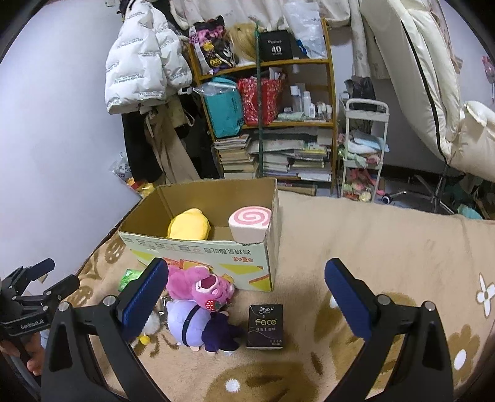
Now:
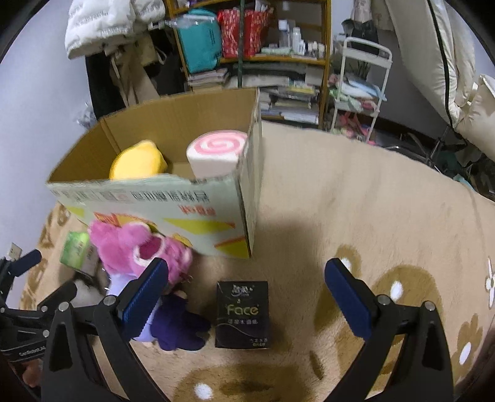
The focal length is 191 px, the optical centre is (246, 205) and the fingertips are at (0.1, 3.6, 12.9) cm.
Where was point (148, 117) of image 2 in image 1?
[196, 192]
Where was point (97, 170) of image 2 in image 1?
[156, 227]
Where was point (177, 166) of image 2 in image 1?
[217, 228]
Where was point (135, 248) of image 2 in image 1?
[198, 281]
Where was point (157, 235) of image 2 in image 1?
[212, 274]
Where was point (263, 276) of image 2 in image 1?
[279, 302]
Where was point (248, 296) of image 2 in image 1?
[270, 313]
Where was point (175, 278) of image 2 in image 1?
[223, 301]
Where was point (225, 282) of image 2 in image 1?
[255, 305]
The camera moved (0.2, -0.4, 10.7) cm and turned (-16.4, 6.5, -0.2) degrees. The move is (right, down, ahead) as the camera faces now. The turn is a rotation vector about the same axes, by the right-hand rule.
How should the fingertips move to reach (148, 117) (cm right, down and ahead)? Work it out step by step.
Match in image 1: (196, 192)
Lens distortion: too large to triangulate
Depth by eye ≈ 21.3 cm
Right of the camera ≈ -13.1 cm
Down from the camera ≈ -11.9 cm
Offset = (right, down, depth) - fingertips = (-13.1, -11.9, 21.3) - (0.1, 3.6, 12.9) = (-13.2, -15.5, 8.4) cm
Between the fingers? no
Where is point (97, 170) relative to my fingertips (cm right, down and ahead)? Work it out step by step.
Match in image 1: (156, 227)
Lens distortion: too large to triangulate
Depth by eye ≈ 22.3 cm
Right of the camera ≈ -22.7 cm
Down from the camera ≈ -5.3 cm
Offset = (right, down, depth) - fingertips = (-22.7, -5.3, 22.3) - (0.1, 3.6, 12.9) = (-22.8, -8.9, 9.4) cm
Between the fingers? no
